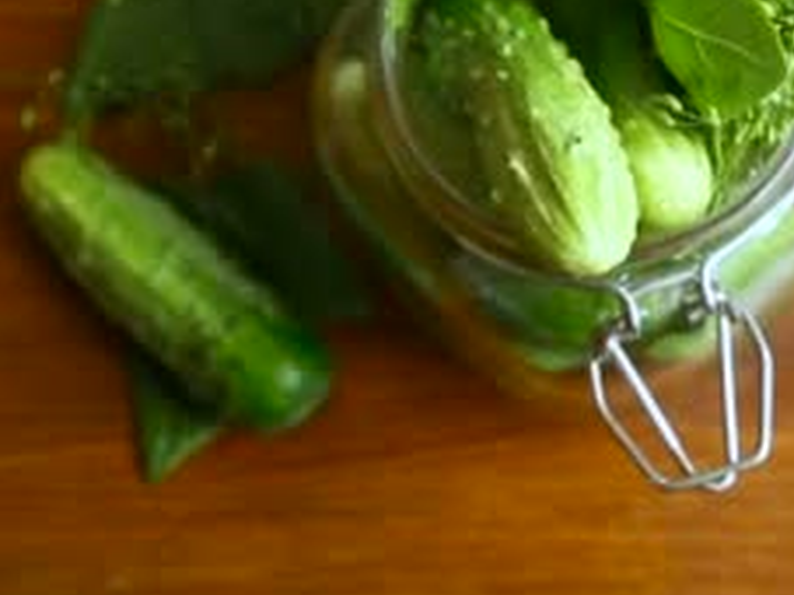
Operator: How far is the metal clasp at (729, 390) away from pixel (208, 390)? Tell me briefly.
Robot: The straight-line distance between the metal clasp at (729, 390) and pixel (208, 390) is 15.3 centimeters.
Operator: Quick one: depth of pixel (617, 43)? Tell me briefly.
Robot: Pixel (617, 43) has a depth from the camera of 66.0 centimeters.
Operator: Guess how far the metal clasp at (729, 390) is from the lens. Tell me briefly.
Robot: Looking through the camera, the metal clasp at (729, 390) is about 70.2 centimeters away.
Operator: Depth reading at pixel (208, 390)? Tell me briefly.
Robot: In camera coordinates, pixel (208, 390) has a depth of 77.1 centimeters.
